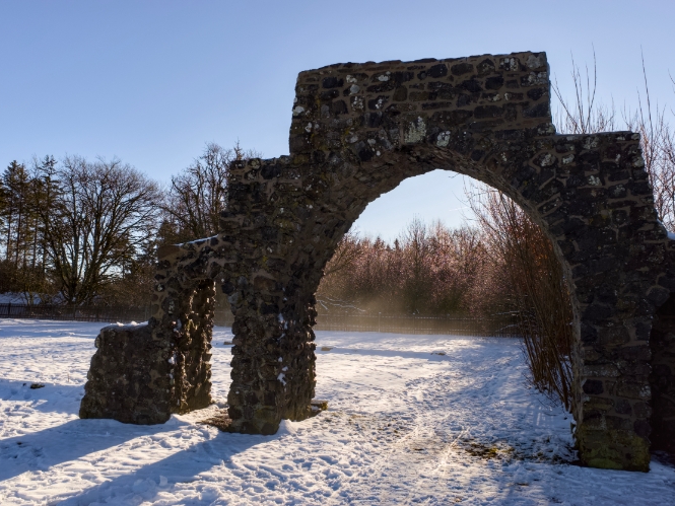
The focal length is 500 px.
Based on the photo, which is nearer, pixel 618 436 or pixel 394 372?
pixel 618 436

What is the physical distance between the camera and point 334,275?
26366 millimetres

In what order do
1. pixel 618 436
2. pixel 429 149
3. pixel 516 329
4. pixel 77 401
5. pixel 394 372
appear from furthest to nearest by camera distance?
pixel 516 329 → pixel 394 372 → pixel 77 401 → pixel 429 149 → pixel 618 436

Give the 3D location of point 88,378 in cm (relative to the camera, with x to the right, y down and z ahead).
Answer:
(-333, 168, 673)

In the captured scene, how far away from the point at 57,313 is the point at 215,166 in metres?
10.6

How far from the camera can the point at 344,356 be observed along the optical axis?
48.2ft

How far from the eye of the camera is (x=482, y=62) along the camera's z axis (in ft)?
19.4

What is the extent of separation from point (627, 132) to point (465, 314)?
20.4 metres

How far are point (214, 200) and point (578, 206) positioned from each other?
19.3 meters

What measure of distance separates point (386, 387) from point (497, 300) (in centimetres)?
1033

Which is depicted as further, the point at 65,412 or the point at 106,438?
the point at 65,412

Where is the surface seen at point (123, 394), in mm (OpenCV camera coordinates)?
(-2834, 1882, 6649)

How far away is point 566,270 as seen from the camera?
558cm

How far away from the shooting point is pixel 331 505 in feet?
13.3

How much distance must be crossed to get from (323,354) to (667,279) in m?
11.0

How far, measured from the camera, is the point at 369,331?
76.8ft

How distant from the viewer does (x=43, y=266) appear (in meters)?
25.6

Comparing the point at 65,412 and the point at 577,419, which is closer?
the point at 577,419

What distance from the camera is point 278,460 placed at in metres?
5.16

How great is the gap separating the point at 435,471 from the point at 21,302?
31.3 meters

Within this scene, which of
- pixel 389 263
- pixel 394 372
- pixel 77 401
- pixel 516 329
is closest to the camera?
pixel 77 401

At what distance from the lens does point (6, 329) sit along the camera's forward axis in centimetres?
1892

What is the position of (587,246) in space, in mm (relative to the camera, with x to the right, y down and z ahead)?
(2713, -66, 5363)
